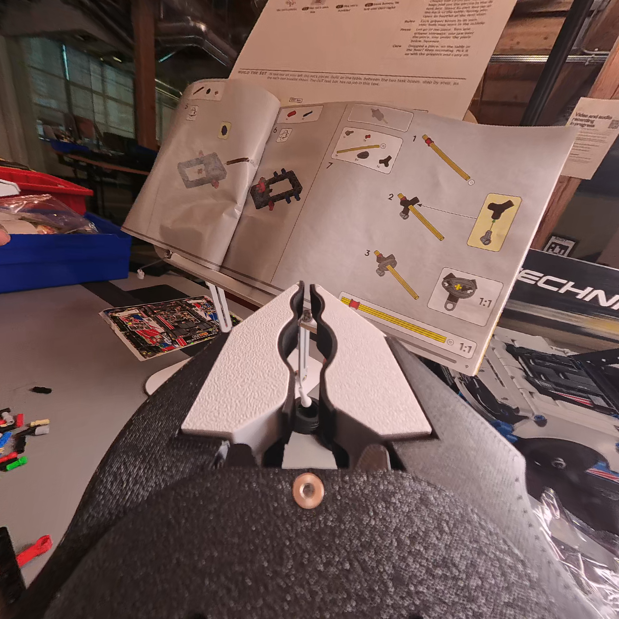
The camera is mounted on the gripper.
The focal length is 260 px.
### Which of the red bin located at column 43, row 187 and the sticker sheet located at column 160, row 324 is the camera farther from?
red bin

### Which of the spot at pixel column 447, row 432 and the blue bin located at column 63, row 258 is the camera farther from?
blue bin located at column 63, row 258

### Which of the spot at pixel column 268, row 359 and the spot at pixel column 269, row 159 is the camera farther from?
spot at pixel column 269, row 159

### Which of the spot at pixel column 569, row 58 and the spot at pixel column 207, row 215 is the camera farther from?
spot at pixel column 569, row 58

### Which of the spot at pixel column 305, row 107 and the spot at pixel column 509, row 571 is the camera farther from?
spot at pixel column 305, row 107

### Please determine how far apart the red bin located at column 43, row 187 and the blue bin located at column 63, row 258 are. I need it in cm. No need to be exact.
28

